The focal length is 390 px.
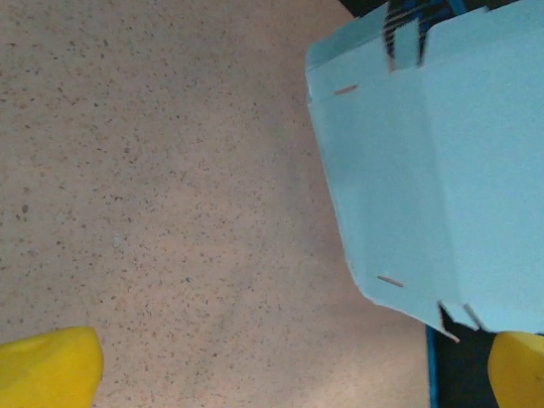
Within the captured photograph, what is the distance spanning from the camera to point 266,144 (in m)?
0.44

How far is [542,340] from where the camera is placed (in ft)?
0.26

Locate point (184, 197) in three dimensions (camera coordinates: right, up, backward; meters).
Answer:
(-0.076, 0.005, -0.349)

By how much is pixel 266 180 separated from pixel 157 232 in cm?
15.1

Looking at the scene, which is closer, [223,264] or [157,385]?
[157,385]

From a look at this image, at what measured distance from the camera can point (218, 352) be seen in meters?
0.35

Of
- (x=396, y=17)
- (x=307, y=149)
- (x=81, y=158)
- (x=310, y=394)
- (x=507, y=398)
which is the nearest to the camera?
(x=507, y=398)

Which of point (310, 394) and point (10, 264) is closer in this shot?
point (10, 264)

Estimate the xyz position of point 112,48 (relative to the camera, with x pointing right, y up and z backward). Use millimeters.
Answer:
(-125, 122, -311)

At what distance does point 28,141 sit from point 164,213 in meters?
0.11

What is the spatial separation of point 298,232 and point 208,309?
0.527ft

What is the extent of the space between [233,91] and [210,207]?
0.423 feet

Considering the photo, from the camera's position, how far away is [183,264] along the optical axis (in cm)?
33.9

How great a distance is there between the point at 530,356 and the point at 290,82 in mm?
460

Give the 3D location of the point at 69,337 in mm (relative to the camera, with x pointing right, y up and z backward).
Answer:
(-43, -28, -84)

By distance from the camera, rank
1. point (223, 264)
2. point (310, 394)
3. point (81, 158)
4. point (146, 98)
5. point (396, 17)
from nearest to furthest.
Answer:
point (81, 158) → point (146, 98) → point (223, 264) → point (310, 394) → point (396, 17)

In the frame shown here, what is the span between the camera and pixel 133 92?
12.66 inches

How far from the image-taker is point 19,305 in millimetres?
243

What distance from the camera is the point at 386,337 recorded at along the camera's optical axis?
61.7cm

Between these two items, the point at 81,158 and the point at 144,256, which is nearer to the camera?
the point at 81,158

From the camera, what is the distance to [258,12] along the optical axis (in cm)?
46.1

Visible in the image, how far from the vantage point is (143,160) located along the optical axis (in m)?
0.32

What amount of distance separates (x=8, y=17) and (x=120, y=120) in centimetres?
9.2
